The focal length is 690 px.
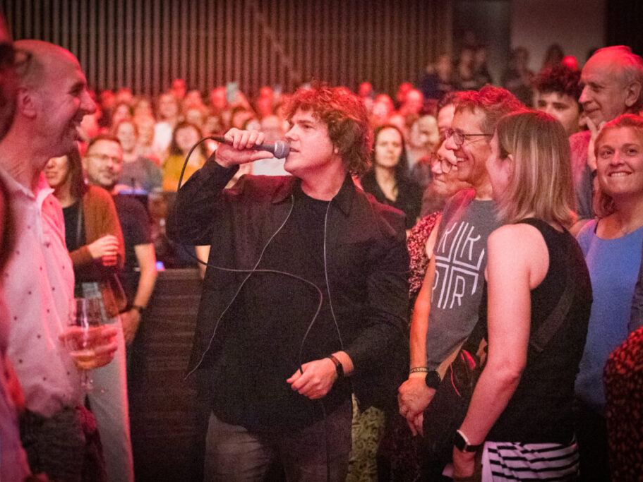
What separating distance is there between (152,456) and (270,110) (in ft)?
16.5

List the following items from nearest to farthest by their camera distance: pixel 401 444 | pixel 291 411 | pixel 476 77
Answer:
pixel 291 411, pixel 401 444, pixel 476 77

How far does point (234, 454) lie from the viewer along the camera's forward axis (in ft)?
7.01

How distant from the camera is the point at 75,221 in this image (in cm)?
299

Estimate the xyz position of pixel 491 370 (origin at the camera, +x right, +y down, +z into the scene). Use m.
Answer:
(0.43, 0.33, 1.75)

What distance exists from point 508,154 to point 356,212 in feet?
1.86

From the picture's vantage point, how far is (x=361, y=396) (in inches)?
89.8

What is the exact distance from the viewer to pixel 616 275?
94.8 inches

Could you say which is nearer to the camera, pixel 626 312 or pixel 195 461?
pixel 626 312

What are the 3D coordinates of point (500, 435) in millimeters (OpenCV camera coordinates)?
(460, 502, 1791)

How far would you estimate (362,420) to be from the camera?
2.69 meters

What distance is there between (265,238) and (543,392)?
0.96 meters

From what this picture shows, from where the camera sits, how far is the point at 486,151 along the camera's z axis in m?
2.31

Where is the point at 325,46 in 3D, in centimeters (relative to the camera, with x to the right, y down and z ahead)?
(6, -339, 1214)

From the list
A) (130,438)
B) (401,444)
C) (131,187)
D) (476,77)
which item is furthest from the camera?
(476,77)

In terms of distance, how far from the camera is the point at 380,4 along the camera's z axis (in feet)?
40.1

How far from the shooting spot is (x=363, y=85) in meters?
8.96

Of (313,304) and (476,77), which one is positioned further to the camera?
(476,77)

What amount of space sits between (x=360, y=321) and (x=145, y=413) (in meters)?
1.48

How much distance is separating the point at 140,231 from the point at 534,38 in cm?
928

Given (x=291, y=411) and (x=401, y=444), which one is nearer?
(x=291, y=411)

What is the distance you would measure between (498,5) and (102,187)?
971cm

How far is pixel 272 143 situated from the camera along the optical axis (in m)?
2.18
